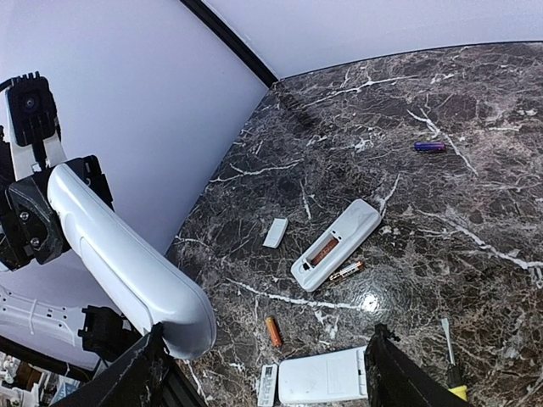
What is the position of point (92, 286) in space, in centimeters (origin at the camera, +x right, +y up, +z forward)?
(-42.9, -20.6, 62.5)

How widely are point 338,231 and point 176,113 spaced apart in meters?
0.528

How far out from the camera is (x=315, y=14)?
539 millimetres

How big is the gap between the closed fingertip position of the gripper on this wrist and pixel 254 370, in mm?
297

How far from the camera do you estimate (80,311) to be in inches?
16.73

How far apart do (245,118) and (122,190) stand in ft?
1.296

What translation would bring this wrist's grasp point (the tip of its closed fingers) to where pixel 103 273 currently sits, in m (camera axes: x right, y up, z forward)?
(-0.073, 0.021, 0.022)

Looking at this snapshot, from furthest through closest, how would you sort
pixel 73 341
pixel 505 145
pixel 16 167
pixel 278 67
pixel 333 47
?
pixel 278 67 → pixel 333 47 → pixel 73 341 → pixel 505 145 → pixel 16 167

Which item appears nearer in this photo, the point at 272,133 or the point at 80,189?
the point at 80,189

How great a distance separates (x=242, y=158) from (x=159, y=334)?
593mm

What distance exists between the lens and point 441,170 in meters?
0.313

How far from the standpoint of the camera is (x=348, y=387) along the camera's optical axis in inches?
9.35

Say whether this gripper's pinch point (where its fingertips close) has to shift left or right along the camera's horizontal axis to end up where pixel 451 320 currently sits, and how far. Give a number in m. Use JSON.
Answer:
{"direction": "right", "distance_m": 0.180}

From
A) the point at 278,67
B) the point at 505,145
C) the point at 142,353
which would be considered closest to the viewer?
the point at 142,353

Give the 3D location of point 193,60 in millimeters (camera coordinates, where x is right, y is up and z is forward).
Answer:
(-185, 381, 694)

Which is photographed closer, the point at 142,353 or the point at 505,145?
the point at 142,353

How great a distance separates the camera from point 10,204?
0.171 meters

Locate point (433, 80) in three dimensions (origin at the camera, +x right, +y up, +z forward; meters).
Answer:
(0.278, 0.201, 0.389)

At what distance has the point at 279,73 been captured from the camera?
2.604 feet

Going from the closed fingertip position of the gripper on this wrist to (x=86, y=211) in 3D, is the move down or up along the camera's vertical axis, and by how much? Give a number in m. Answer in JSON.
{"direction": "up", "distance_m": 0.048}

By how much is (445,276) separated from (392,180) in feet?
0.501

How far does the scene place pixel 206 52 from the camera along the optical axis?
71.1 cm

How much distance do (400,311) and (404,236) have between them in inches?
3.43

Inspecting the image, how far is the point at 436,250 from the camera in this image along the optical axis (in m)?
0.271

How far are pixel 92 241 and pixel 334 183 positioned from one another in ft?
1.200

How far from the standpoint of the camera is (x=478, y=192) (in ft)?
0.869
